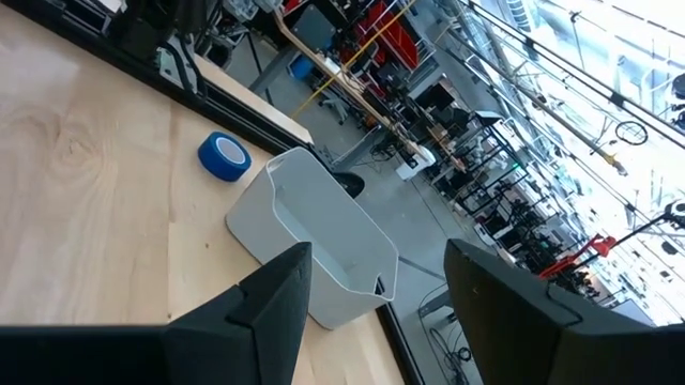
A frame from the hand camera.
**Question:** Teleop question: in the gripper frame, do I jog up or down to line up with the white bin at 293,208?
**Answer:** down

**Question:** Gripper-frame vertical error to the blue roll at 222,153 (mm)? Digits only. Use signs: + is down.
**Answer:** 41

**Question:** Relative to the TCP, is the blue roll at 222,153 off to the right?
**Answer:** nope

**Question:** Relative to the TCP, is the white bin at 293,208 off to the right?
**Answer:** nope

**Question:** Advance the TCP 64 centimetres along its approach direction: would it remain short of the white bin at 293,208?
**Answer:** nope

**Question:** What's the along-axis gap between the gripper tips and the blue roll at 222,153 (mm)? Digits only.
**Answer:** 300

